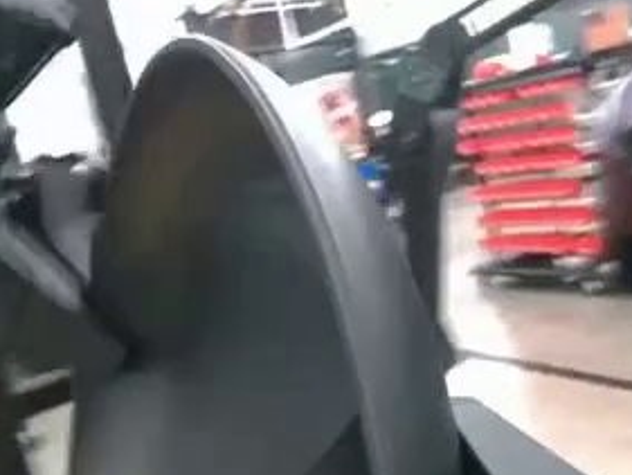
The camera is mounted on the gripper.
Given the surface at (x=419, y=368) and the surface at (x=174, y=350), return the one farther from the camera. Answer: The surface at (x=174, y=350)
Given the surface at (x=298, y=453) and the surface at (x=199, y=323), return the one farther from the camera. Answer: The surface at (x=199, y=323)
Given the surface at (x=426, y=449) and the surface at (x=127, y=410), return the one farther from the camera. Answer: The surface at (x=127, y=410)
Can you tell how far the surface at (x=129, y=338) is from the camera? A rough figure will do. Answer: 227 millimeters
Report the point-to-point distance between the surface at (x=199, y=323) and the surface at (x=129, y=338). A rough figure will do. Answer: 39 millimeters
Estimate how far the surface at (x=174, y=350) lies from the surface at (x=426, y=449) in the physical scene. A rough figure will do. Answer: 144 millimeters
